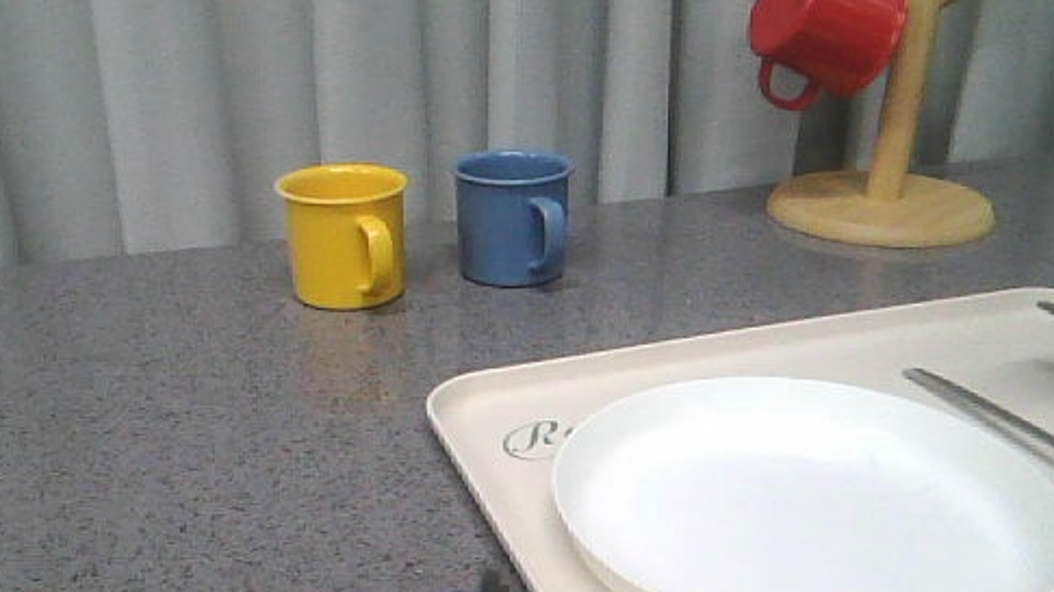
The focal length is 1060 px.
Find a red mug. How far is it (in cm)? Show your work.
Location: (829, 29)
Edge pixels: (747, 37), (901, 37)
Apparent size = 901 - 747 = 154 px
True size ~ 9.3 cm
Distance from the camera = focal length * true size / apparent size = 1060 * 9.3 / 154 = 64.0 cm
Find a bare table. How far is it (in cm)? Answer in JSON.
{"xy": [105, 528], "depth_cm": 42.3}
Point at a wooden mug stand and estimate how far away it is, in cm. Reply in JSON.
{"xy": [890, 181], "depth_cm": 74.9}
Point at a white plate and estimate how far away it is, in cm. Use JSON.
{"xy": [801, 504], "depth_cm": 42.1}
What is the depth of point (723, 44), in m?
0.781
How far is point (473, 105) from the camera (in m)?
0.765
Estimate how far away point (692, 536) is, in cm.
40.1
